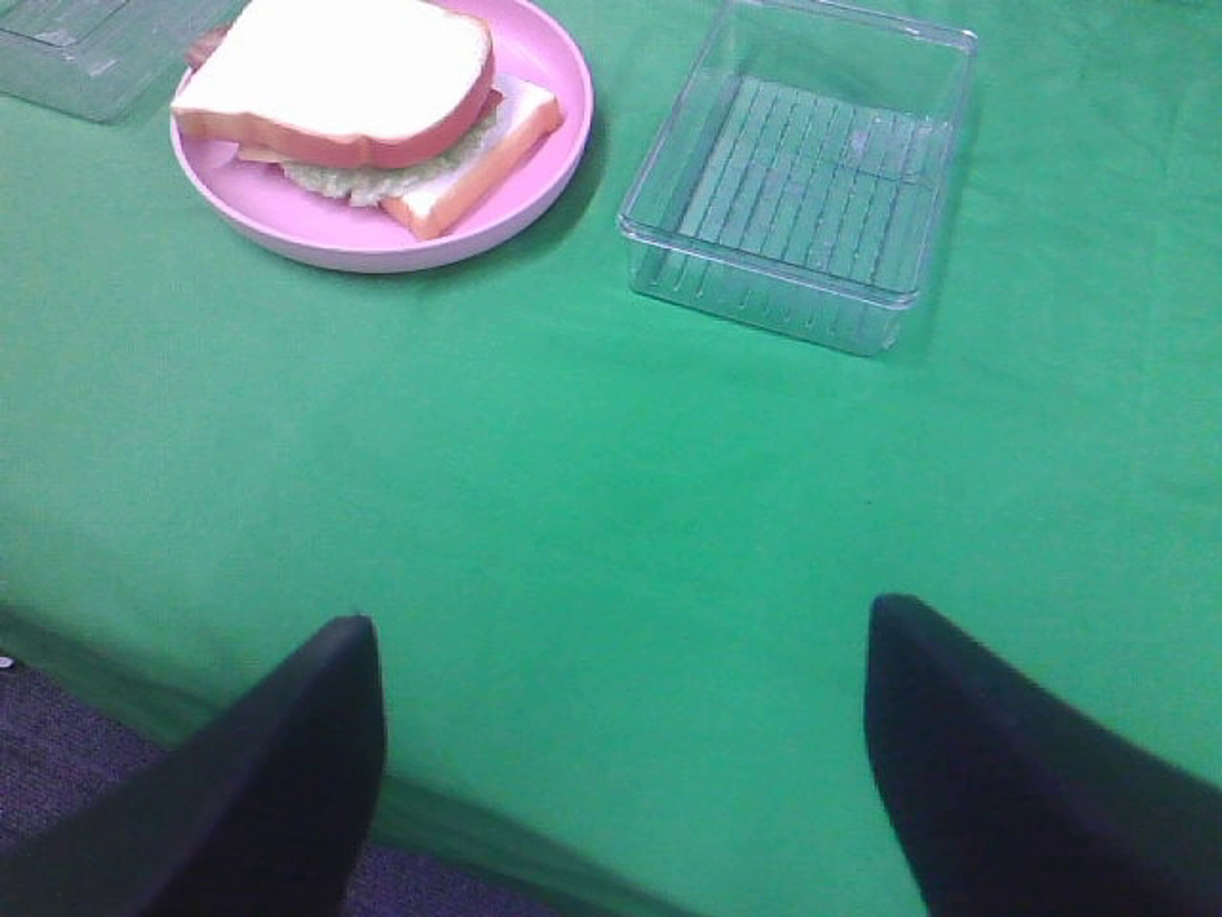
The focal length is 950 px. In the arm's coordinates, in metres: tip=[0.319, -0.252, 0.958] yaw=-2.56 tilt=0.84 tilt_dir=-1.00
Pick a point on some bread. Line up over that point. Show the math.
Bread: at (350, 85)
Going straight down, the gripper lands at: (592, 824)
Error right in the picture ≈ -0.114 m
Error up in the picture ≈ 0.322 m
Picture right, in the arm's axes = (cos(yaw), sin(yaw)) = (cos(-2.56), sin(-2.56)) = (-0.836, -0.549)
Picture up, in the arm's axes = (-sin(yaw), cos(yaw)) = (0.549, -0.836)
Move = error right * picture right + error up * picture up = -0.114 * (-0.836, -0.549) + 0.322 * (0.549, -0.836) = (0.272, -0.207) m
New position = tip + move = (0.319, -0.252) + (0.272, -0.207) = (0.591, -0.459) m
Length of the move = sqrt(0.272^2 + (-0.207)^2) = 0.342 m
Lined up to begin with (within 0.02 m)? 0.342 >= 0.02, so no
